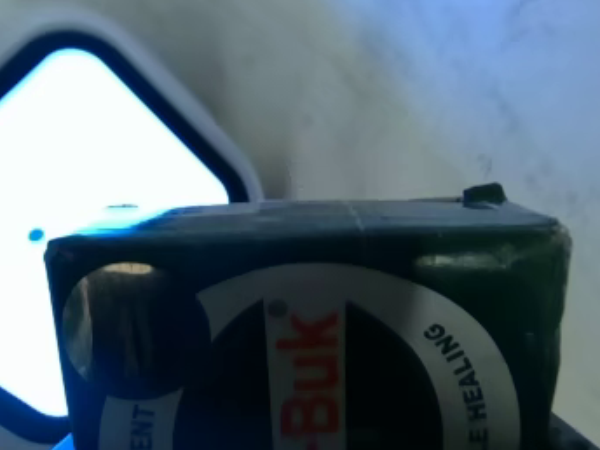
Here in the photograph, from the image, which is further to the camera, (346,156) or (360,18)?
(346,156)

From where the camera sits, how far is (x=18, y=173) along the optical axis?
0.133 meters

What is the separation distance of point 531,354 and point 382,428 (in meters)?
0.020

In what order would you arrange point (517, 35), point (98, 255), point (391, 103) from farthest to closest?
point (391, 103) > point (517, 35) > point (98, 255)

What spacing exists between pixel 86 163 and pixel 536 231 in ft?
0.379

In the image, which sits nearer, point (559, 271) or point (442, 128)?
point (559, 271)

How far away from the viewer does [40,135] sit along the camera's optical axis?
5.41 inches

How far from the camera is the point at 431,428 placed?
0.068 metres

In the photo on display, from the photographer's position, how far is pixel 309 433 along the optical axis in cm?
6.7

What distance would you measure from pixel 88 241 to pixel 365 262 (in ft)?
0.101

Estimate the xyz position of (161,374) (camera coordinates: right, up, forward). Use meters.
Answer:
(-0.016, -0.017, 0.065)

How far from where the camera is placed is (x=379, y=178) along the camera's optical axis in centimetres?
20.1

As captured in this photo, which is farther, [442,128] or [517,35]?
[442,128]

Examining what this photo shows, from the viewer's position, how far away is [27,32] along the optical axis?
0.446 ft

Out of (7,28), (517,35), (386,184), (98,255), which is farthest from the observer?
(386,184)

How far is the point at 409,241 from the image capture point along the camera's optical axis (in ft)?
0.207

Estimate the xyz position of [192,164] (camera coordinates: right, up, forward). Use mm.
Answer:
(-31, 18, 166)

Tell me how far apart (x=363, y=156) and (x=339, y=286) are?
0.137 meters

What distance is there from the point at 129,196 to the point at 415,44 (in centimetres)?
9.1

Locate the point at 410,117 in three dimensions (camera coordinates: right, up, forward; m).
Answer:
(0.035, 0.034, 0.181)

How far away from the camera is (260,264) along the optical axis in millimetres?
63

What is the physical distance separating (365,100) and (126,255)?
133mm

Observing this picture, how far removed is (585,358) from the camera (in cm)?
23.2
